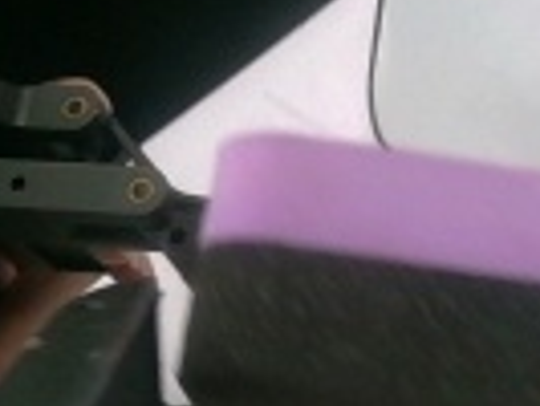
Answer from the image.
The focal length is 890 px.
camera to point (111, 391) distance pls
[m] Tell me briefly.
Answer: Measured from the camera, point (111, 391) is 0.085 m away.
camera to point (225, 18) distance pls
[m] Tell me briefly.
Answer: Measured from the camera, point (225, 18) is 0.755 m away.
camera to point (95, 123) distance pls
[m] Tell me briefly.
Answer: Measured from the camera, point (95, 123) is 0.176 m away.
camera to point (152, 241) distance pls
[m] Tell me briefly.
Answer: Measured from the camera, point (152, 241) is 0.173 m away.
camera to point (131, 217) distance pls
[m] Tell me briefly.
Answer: Measured from the camera, point (131, 217) is 0.166 m away.
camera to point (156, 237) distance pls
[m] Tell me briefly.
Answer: Measured from the camera, point (156, 237) is 0.172 m away.
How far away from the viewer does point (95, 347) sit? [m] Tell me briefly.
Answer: The distance between the lens and point (95, 347) is 0.091 m.
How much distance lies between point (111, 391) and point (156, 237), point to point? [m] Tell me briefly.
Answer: In the real scene, point (111, 391) and point (156, 237) are separated by 0.088 m, point to point.
